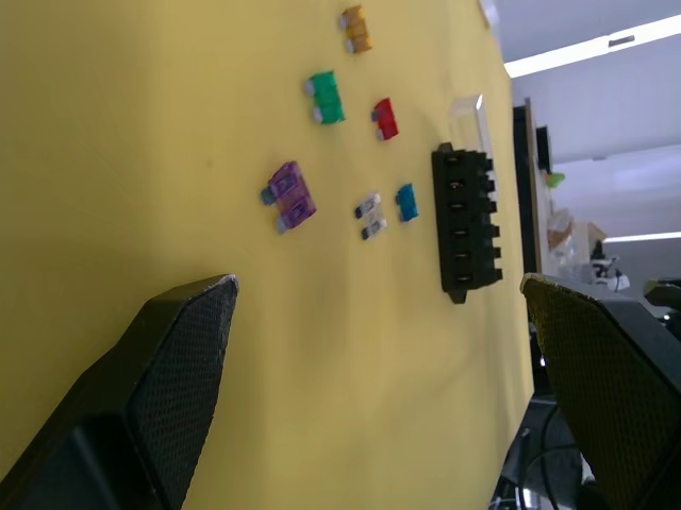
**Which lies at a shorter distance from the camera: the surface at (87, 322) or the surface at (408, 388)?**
The surface at (87, 322).

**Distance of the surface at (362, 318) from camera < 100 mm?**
No.

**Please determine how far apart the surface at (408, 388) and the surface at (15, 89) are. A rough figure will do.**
192 mm.

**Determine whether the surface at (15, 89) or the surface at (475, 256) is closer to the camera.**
The surface at (15, 89).

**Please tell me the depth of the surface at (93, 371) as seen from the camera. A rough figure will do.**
61 mm.

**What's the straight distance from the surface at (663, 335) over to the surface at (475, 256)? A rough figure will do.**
214 mm.

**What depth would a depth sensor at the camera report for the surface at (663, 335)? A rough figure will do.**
66 mm.

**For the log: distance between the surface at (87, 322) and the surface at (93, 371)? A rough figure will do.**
18 mm.

